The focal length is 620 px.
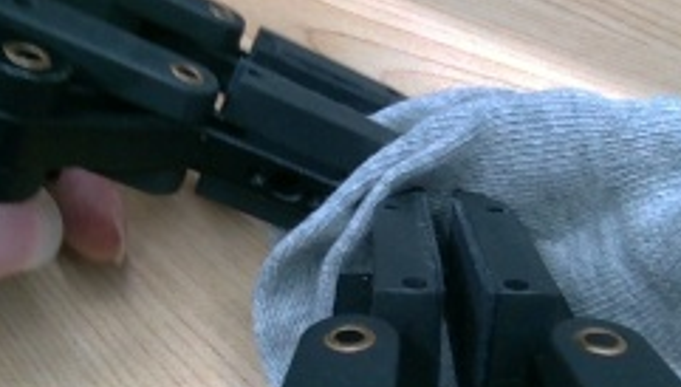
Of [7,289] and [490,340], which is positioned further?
[7,289]

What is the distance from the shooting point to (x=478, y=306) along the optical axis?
0.073 m

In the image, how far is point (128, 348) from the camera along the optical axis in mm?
130

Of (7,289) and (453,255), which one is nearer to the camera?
(453,255)

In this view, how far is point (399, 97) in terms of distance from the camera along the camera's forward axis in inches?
4.31

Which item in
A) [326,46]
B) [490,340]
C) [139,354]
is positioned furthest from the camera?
[326,46]

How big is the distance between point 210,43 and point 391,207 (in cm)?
4.3

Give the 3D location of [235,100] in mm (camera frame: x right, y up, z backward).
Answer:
(-14, 13, -88)

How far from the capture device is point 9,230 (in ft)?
0.318

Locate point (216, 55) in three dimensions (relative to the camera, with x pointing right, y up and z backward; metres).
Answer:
(-0.021, 0.023, -0.107)

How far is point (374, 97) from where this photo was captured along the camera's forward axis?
4.17 inches

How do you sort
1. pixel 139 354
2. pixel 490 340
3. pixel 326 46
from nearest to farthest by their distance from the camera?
pixel 490 340
pixel 139 354
pixel 326 46

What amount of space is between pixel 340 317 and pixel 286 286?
0.093ft

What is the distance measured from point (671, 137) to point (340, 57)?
3.93 inches

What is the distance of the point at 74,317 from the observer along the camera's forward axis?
138 mm

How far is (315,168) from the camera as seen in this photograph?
3.63 inches

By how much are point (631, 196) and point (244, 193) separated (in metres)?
0.058

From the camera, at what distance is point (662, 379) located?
59 millimetres

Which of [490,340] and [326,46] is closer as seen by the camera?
[490,340]

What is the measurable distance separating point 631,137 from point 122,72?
0.070 metres

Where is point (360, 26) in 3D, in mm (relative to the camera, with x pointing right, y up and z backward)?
(6, 47, -176)

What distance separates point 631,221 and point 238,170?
5.8 centimetres

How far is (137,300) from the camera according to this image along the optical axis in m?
0.137
